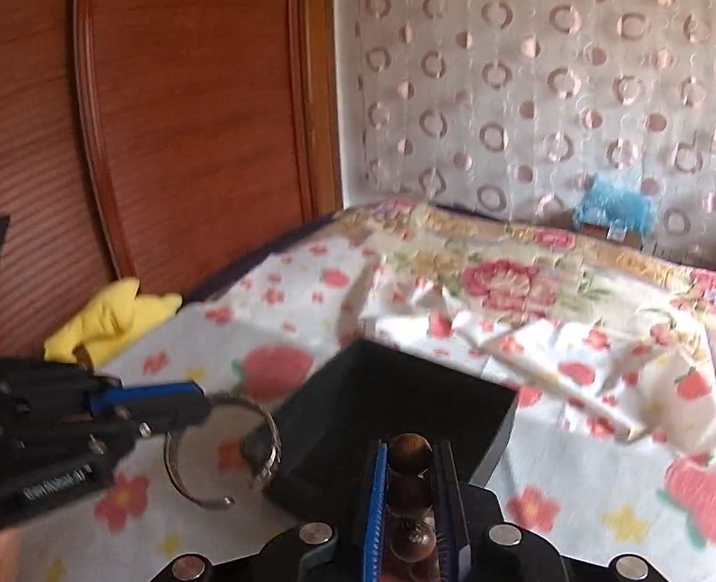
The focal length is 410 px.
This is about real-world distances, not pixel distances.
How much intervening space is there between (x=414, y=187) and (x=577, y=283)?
4.464 ft

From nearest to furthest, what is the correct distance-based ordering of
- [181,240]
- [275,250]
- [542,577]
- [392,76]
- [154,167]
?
[542,577], [154,167], [181,240], [275,250], [392,76]

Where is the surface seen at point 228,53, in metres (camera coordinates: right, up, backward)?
(-0.372, 0.663, -0.968)

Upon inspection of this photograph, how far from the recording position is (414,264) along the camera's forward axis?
1.16 meters

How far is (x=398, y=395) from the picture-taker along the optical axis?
292 mm

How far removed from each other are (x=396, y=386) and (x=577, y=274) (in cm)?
95.7

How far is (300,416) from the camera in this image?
0.26 m

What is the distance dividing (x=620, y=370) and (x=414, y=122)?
174.1 centimetres

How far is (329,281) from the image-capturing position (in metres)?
1.03

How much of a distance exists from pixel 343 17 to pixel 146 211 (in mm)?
1735

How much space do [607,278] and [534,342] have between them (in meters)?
0.43

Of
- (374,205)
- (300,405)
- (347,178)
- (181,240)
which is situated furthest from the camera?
(347,178)

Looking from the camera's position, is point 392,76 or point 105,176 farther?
point 392,76

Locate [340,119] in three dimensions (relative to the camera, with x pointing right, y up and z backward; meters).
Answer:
(-0.122, 1.000, -2.261)

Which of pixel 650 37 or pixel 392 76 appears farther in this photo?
pixel 392 76

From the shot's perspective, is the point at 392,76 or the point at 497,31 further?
the point at 392,76

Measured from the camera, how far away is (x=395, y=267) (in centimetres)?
111.1

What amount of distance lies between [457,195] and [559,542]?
2.06m

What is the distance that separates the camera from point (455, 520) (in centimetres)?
7.5

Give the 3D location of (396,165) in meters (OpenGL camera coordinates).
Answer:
(0.199, 0.697, -2.211)

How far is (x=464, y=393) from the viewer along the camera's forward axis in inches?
10.17

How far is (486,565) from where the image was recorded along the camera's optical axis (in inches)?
2.55

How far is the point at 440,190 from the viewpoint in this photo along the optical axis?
2.14m
